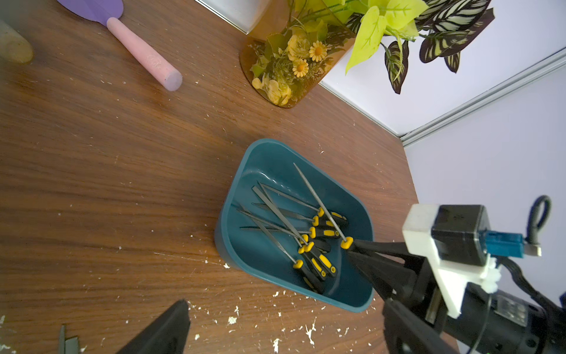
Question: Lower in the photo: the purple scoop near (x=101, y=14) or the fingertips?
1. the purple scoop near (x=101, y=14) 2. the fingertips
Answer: 2. the fingertips

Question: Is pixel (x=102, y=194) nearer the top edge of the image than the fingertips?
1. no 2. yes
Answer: 2. yes

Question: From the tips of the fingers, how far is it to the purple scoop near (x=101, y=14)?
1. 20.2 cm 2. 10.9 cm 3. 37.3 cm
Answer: 3. 37.3 cm

